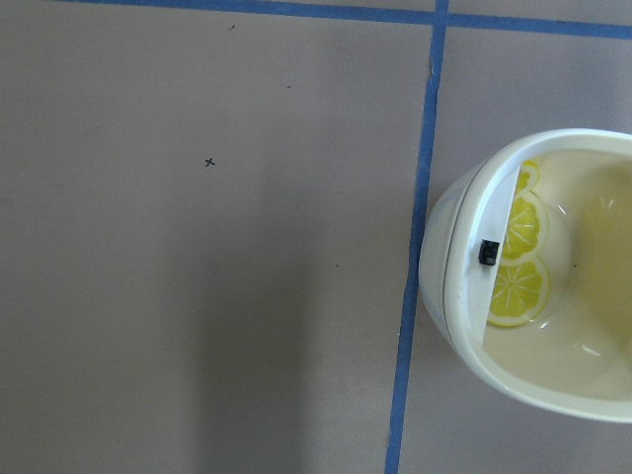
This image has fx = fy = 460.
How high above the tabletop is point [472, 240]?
13.5 centimetres.
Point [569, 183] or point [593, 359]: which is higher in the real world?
Point [593, 359].
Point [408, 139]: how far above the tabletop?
0.0 centimetres.
